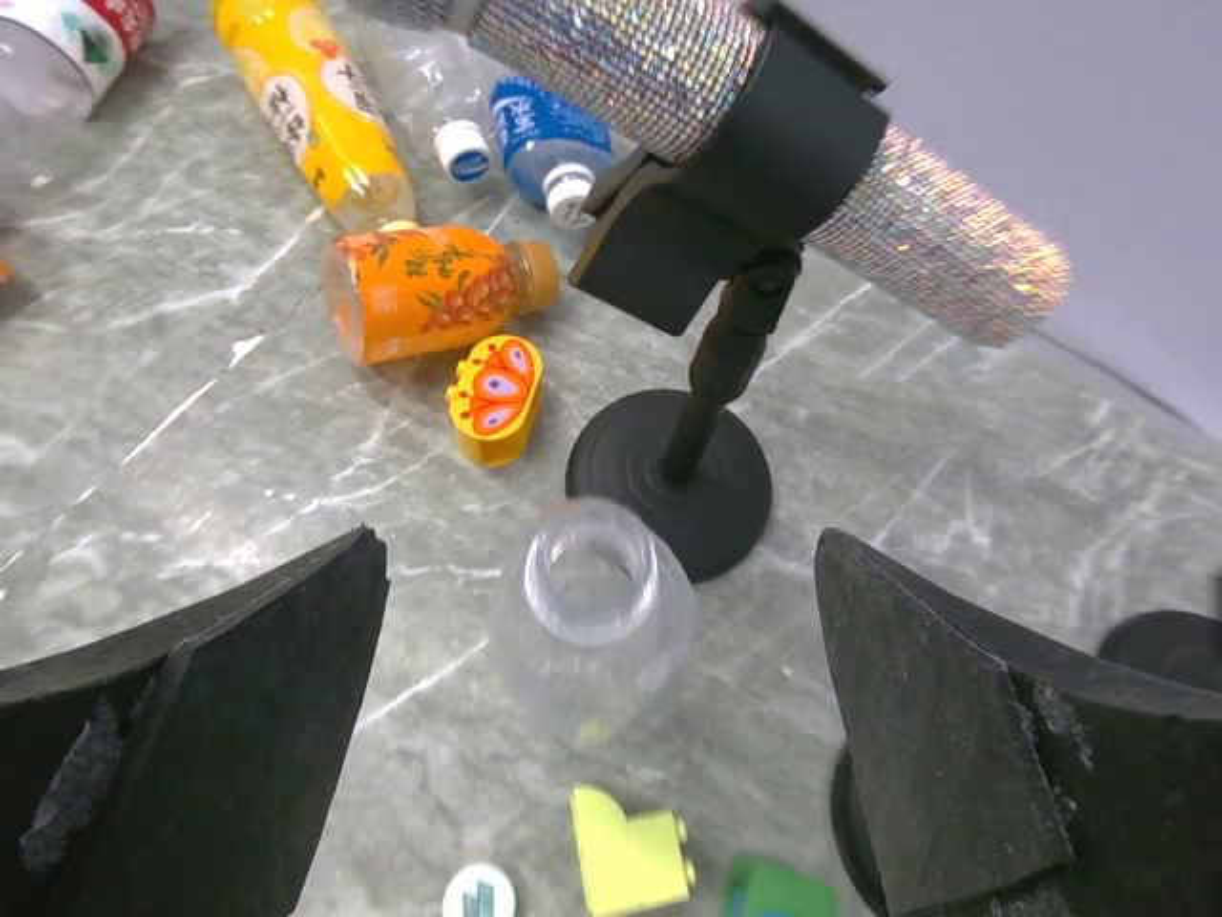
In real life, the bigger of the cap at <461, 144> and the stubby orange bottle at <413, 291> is the stubby orange bottle.
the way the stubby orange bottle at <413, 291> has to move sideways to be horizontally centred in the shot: right.
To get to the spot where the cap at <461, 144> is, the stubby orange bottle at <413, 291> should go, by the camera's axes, 0.6 cm right, 10.3 cm up and 7.6 cm forward.
